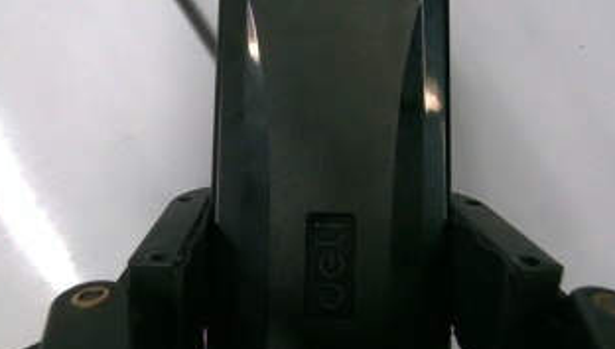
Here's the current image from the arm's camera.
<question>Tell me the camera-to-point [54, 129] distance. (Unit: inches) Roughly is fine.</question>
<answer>4</answer>
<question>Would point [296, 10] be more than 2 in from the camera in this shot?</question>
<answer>Yes.</answer>
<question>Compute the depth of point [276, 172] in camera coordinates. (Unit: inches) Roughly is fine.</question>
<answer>3</answer>
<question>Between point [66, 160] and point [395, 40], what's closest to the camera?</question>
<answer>point [395, 40]</answer>
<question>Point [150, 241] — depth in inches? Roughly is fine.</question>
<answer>3</answer>
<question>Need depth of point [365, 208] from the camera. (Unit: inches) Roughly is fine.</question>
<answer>3</answer>
